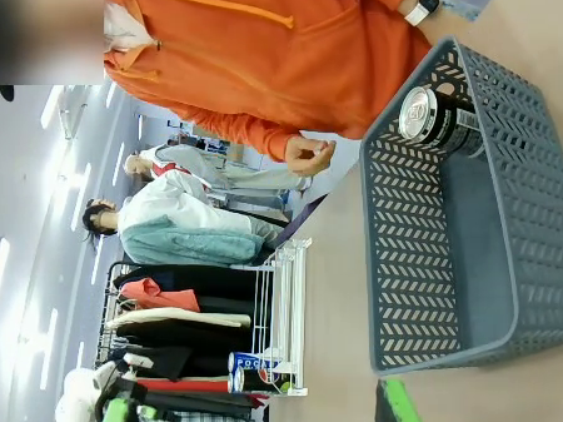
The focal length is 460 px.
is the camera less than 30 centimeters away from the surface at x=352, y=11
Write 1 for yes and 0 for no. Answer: 0
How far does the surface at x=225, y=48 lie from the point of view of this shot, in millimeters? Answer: 700
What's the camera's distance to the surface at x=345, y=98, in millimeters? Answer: 761
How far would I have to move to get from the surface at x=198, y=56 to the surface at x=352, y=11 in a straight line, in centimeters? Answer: 26.1
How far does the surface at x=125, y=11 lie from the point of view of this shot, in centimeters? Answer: 66.2
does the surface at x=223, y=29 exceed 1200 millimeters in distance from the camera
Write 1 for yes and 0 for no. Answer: 0
